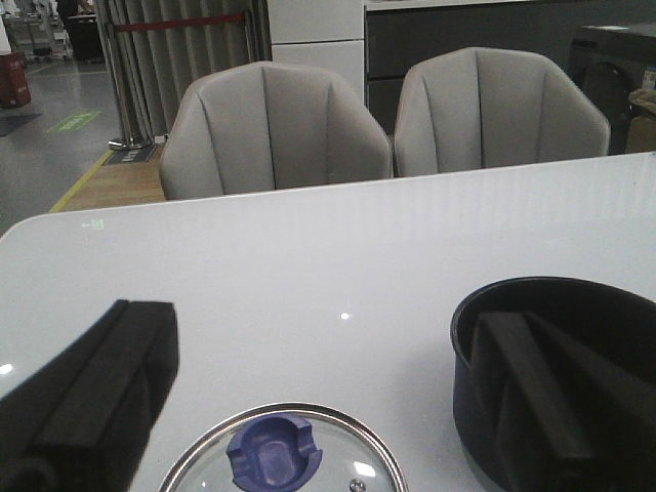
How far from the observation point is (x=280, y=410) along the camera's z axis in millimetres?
411

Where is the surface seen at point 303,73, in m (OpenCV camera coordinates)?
(-0.056, -0.336, 1.127)

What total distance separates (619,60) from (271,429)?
2153mm

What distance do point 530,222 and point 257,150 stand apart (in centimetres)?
62.8

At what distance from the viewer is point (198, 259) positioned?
661 mm

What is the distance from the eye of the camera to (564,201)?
0.768 m

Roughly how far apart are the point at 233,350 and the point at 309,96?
0.739m

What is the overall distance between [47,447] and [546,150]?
4.056 feet

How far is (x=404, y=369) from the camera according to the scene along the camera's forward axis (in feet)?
1.487

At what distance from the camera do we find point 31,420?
7.0 cm

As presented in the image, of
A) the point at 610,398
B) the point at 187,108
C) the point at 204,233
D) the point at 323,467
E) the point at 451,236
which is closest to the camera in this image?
the point at 610,398

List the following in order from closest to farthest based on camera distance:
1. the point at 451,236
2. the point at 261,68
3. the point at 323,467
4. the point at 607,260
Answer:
the point at 323,467 → the point at 607,260 → the point at 451,236 → the point at 261,68

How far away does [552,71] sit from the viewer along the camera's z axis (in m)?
1.153

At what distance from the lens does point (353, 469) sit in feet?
1.198

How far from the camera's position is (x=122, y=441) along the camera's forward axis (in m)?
0.075

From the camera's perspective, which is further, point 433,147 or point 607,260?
point 433,147

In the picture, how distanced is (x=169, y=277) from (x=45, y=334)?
14.5cm

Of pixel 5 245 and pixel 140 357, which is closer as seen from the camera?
pixel 140 357

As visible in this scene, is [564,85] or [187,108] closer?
[187,108]

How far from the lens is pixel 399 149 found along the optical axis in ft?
3.515

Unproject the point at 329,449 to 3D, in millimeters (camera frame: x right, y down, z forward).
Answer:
(1, 171, 382)

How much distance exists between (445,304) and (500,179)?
1.301 ft

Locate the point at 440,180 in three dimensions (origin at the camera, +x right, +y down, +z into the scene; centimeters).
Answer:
(19.3, -7.3, 87.2)
